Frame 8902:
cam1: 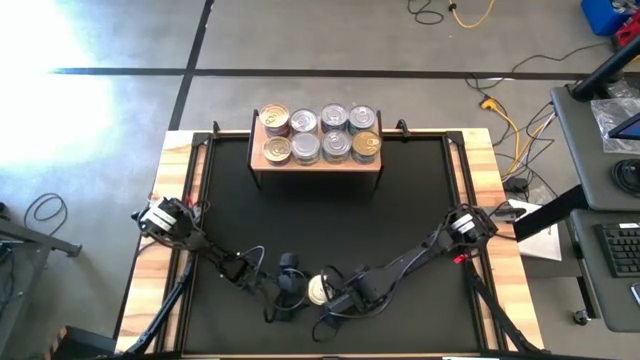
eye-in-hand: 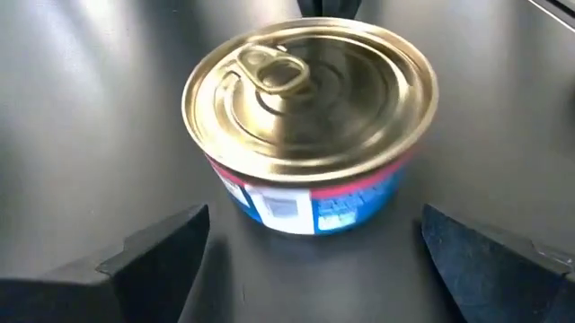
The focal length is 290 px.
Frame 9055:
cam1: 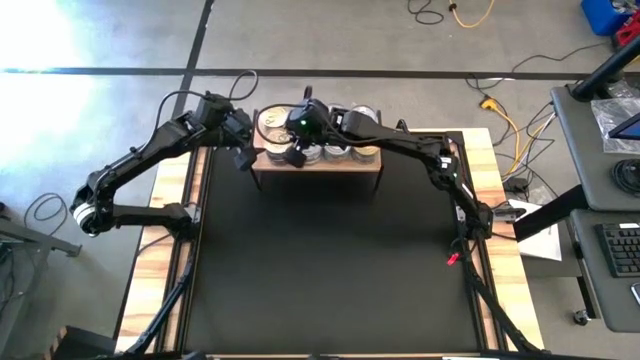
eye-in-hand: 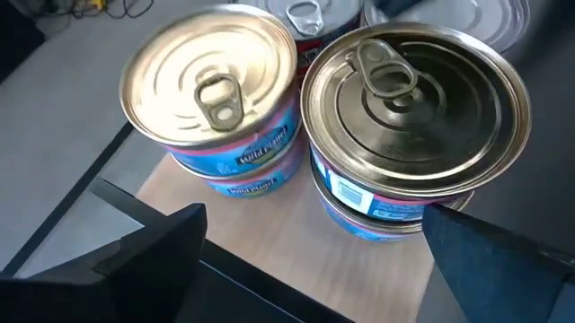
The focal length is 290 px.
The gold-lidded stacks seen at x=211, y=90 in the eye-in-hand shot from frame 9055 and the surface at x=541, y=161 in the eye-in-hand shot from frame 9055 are 0.370 metres apart.
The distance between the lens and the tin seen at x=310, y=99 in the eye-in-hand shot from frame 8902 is 0.096 metres.
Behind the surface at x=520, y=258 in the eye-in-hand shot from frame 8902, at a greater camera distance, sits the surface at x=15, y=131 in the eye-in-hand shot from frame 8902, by 0.107 metres.
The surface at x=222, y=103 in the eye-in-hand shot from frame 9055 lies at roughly 0.128 metres from the camera.
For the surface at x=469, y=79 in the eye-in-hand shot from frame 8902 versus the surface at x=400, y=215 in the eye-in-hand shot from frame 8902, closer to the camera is the surface at x=400, y=215 in the eye-in-hand shot from frame 8902.
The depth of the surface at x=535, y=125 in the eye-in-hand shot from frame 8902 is 0.141 metres.
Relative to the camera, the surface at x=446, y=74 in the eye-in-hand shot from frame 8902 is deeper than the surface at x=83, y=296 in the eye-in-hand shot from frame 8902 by 0.120 metres.
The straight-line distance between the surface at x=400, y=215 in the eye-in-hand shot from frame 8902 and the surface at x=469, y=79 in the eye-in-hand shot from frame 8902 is 0.102 metres.
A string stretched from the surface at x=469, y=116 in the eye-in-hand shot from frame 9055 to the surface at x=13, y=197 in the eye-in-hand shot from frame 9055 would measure 2.100 metres.
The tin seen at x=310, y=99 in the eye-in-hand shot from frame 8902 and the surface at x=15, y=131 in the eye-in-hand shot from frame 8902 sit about 0.188 metres from each other.
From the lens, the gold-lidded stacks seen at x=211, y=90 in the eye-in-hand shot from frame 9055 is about 0.135 metres away.
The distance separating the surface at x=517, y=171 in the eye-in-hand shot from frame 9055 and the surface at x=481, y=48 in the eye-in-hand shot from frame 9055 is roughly 0.267 metres.
